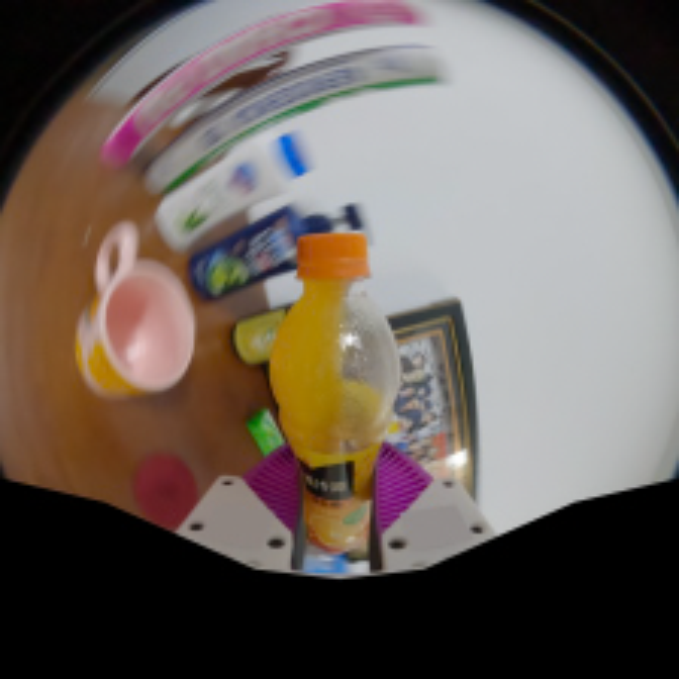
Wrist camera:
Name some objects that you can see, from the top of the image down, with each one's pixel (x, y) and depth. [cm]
1. white bottle with blue cap: [262, 171], 23.4 cm
2. dark blue pump bottle: [268, 247], 28.3 cm
3. framed picture: [434, 422], 45.6 cm
4. green box: [265, 431], 37.9 cm
5. red round object: [165, 489], 19.5 cm

